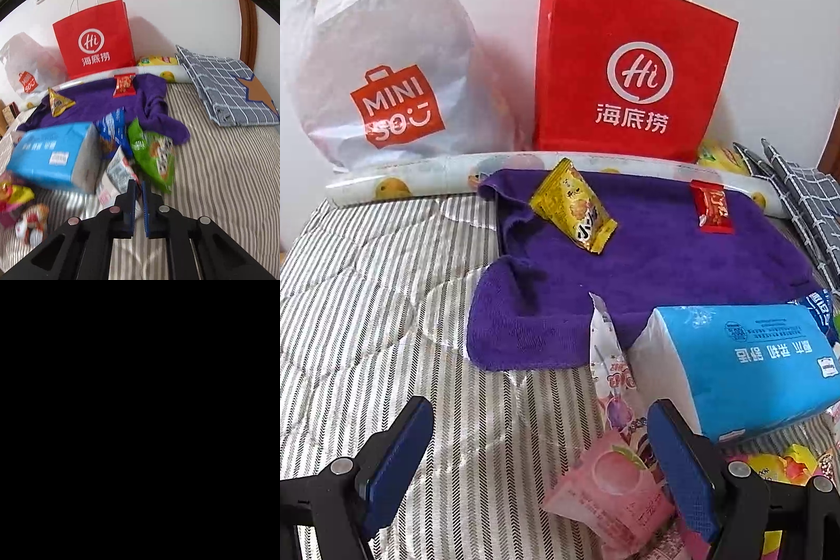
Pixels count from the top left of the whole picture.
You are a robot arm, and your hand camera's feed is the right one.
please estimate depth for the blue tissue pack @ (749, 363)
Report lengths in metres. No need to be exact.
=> The camera is 0.16 m from the blue tissue pack @ (749, 363).
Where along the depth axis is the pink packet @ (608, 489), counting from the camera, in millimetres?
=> The depth is 135 mm.
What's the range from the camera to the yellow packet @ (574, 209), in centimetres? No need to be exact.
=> Maybe 27 cm.
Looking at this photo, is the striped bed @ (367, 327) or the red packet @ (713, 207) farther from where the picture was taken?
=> The red packet.
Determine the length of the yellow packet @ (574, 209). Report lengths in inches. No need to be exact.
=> Estimated 3 in.
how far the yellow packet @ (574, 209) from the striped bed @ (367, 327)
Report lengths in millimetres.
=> ~201 mm
